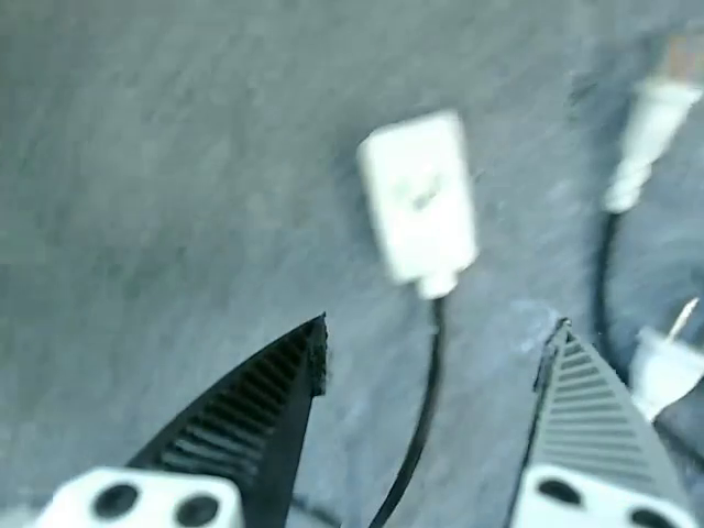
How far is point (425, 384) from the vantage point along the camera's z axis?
0.656ft

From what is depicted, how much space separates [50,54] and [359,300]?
0.154 meters

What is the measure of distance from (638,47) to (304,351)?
0.151 meters

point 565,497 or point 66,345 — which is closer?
point 565,497

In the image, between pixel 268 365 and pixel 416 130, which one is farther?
pixel 416 130

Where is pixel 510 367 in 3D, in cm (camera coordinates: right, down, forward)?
(6.2, 3.9, 19.4)

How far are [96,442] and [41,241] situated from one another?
92 millimetres

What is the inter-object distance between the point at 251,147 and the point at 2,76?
0.106 meters

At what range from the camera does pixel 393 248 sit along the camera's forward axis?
16.9cm

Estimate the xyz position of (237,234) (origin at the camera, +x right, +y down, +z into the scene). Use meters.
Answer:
(-0.046, -0.013, 0.198)

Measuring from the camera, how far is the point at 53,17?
7.51 inches

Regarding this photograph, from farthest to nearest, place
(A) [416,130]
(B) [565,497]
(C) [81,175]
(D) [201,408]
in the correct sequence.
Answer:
(C) [81,175]
(A) [416,130]
(D) [201,408]
(B) [565,497]

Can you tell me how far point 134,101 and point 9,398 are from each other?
14.6 cm

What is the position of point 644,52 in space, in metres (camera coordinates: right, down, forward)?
(0.098, -0.072, 0.167)

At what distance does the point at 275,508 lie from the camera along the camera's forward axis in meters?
0.094

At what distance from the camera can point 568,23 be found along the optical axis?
16.9cm

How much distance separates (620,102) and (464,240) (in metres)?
0.072

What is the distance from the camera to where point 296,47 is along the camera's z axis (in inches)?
7.14

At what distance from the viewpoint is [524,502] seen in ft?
0.236

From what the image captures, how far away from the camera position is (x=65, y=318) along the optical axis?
0.704ft

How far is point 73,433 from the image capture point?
22.5cm

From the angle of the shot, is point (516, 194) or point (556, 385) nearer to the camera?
point (556, 385)

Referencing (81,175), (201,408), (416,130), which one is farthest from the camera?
(81,175)
